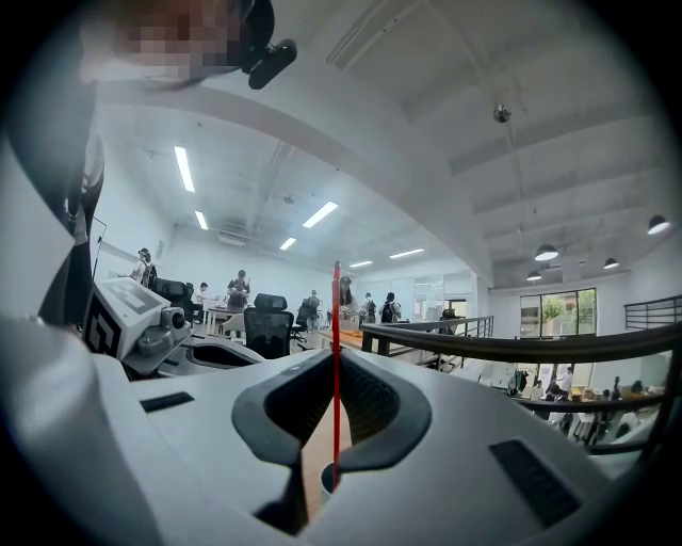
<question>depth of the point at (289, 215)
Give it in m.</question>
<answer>In this image, the depth of the point at (289, 215) is roughly 4.498 m.</answer>
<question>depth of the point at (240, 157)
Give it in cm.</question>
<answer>From the lens, the point at (240, 157) is about 236.4 cm away.</answer>
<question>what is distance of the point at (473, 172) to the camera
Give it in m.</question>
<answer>In this image, the depth of the point at (473, 172) is roughly 2.195 m.</answer>
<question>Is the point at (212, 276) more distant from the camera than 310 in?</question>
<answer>No.</answer>
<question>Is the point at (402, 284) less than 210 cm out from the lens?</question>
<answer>No.</answer>
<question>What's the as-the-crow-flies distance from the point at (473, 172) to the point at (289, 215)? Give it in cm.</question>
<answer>The real-world distance between the point at (473, 172) and the point at (289, 215) is approximately 458.8 cm.</answer>
